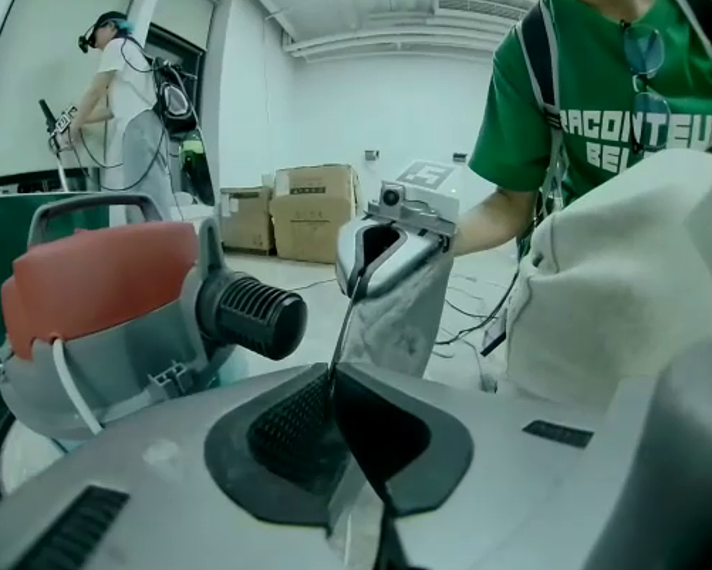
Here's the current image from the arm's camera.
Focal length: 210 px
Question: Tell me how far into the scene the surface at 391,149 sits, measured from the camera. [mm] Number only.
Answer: 2404

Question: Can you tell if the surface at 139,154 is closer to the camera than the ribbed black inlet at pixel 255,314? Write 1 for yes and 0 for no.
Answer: 0

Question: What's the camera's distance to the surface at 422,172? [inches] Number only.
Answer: 9

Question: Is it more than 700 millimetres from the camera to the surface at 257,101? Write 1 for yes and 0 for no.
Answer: 1

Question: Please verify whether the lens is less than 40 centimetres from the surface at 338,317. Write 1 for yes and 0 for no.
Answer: 0

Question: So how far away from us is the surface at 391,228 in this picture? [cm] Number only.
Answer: 21

